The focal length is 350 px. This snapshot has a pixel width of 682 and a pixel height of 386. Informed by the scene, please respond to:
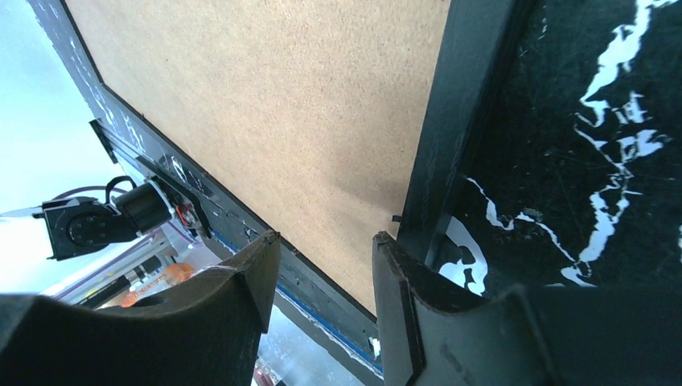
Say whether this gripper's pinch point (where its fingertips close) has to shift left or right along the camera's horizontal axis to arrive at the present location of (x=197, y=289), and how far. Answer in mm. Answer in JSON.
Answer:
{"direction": "left", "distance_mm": 26}

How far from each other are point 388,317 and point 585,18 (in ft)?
0.293

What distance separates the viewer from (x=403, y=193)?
148mm

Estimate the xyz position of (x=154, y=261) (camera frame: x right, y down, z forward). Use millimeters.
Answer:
(-455, 159, 844)

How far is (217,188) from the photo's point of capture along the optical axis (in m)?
0.322

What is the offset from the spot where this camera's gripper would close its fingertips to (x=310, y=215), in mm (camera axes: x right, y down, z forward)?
(-12, -6, 72)

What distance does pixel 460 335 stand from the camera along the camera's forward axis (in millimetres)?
48

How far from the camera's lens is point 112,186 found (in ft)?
1.792

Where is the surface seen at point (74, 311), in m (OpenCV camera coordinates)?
(-0.030, 0.013, 0.038)

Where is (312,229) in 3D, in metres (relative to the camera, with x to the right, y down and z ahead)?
(-0.019, 0.022, 0.231)

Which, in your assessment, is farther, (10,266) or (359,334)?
(10,266)

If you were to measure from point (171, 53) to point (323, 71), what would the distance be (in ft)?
0.489

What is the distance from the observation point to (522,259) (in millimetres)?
128

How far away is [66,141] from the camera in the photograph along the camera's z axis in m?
0.637

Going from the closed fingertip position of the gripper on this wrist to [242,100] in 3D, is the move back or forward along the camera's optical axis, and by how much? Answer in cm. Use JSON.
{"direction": "forward", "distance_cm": 5.2}

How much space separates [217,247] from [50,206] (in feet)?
0.675

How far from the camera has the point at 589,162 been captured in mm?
95

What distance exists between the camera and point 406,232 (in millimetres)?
157

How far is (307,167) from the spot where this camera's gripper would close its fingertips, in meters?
0.056

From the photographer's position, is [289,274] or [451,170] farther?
[289,274]

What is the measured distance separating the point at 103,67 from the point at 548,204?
444mm

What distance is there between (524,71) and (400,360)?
8.2cm

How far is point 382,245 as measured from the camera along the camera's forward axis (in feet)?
0.398

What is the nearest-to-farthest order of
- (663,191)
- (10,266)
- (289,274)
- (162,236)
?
(663,191) < (289,274) < (10,266) < (162,236)

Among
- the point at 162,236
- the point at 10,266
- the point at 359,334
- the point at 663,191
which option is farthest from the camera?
the point at 162,236

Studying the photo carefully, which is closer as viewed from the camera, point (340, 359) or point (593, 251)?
point (593, 251)

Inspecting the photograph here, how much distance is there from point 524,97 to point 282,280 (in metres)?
0.288
